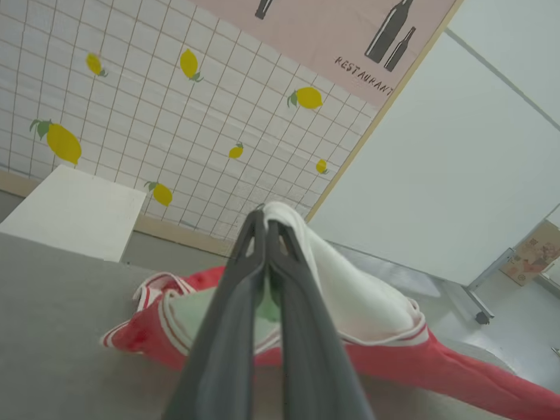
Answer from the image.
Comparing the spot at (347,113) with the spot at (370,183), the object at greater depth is the spot at (370,183).
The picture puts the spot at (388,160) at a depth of one thousand seventy-three millimetres.
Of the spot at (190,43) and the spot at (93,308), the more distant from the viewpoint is the spot at (190,43).
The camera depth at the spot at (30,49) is five hundred twenty-eight millimetres.
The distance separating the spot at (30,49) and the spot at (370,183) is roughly one thousand sixty-one millimetres.
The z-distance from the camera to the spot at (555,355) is one thousand seven hundred fifty-four millimetres.
